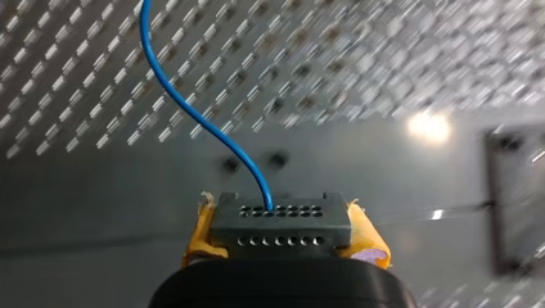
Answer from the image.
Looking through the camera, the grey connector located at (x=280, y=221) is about 11.2 cm away.
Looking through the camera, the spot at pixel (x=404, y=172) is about 24.1 cm away.
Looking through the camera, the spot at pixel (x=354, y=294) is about 7.5 cm away.
